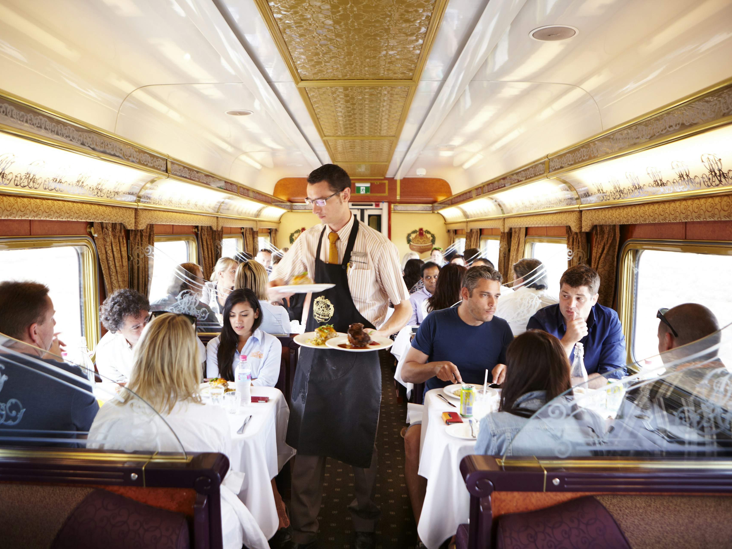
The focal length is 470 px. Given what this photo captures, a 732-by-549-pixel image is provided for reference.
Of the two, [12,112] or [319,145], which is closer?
[12,112]

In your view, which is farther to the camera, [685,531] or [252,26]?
[252,26]

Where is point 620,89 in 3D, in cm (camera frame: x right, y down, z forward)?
(203, -148, 383)

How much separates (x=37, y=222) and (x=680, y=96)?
4.92 meters

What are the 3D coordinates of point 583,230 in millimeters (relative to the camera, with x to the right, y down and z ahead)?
(2380, -479, 5246)

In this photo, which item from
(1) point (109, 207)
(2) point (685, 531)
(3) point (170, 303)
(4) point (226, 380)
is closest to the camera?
(2) point (685, 531)

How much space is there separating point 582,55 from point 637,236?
182 centimetres

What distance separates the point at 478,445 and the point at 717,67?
8.70 feet

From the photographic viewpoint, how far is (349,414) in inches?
112

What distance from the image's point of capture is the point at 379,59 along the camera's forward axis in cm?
333

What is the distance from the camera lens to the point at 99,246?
4548 millimetres

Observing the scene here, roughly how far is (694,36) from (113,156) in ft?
13.6

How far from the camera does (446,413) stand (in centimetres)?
270

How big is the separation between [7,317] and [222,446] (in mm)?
1163

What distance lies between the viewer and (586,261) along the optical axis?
17.4 feet

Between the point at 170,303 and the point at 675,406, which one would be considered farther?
the point at 170,303

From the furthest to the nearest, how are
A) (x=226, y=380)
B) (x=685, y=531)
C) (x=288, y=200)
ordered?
(x=288, y=200) > (x=226, y=380) > (x=685, y=531)

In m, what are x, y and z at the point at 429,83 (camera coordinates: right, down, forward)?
(0.54, -1.64, 4.07)

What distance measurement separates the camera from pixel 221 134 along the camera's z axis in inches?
261

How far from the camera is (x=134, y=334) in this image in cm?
375

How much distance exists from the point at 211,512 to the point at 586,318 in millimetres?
2901

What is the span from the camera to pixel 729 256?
339cm

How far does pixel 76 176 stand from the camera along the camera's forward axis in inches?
146
